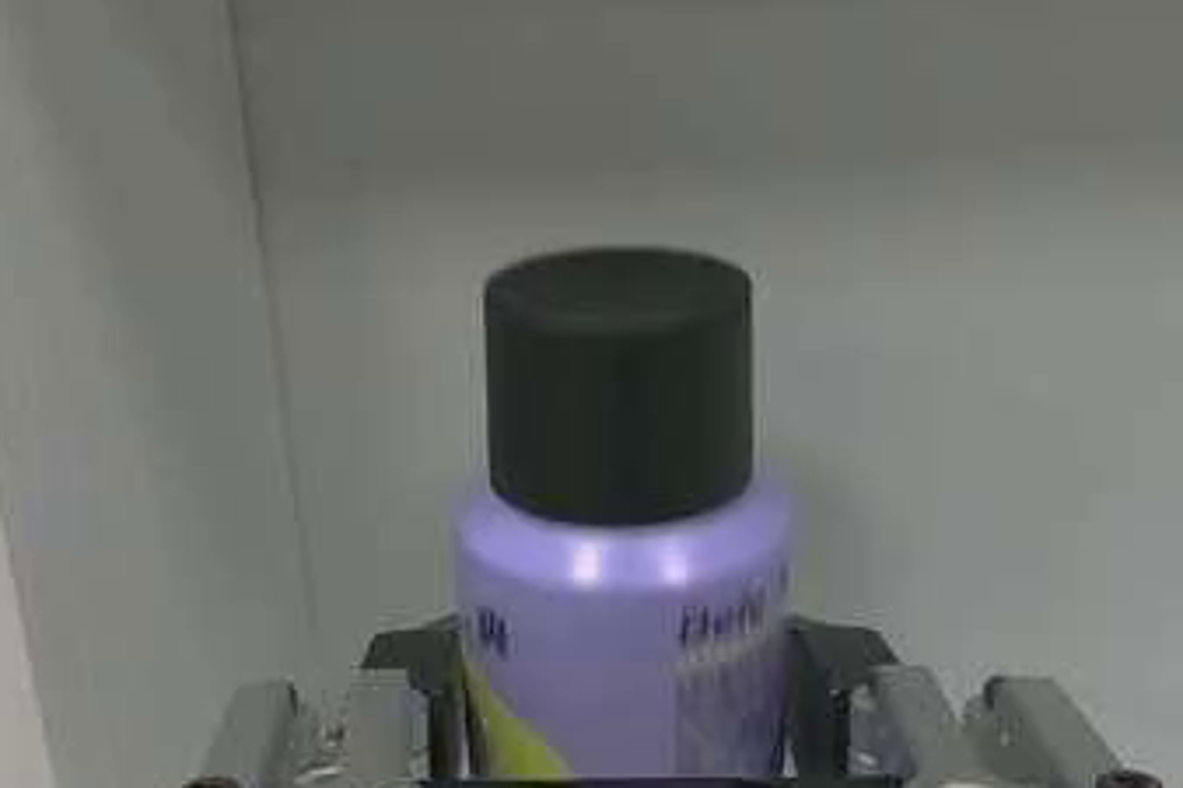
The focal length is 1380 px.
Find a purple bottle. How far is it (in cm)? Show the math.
Location: (621, 555)
Edges: (463, 514), (789, 514)
Size in the image = 789 − 463 = 326 px
Physical size ≈ 4.1 cm
Depth = focal length × physical size / size in the image = 1380 × 4.1 / 326 = 17.4 cm
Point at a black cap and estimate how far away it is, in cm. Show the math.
Location: (610, 344)
Edges: (488, 386), (750, 386)
Size in the image = 750 − 488 = 262 px
Physical size ≈ 3.2 cm
Depth = focal length × physical size / size in the image = 1380 × 3.2 / 262 = 16.9 cm
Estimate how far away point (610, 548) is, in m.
0.17
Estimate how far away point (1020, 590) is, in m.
0.23
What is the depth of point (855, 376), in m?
0.23
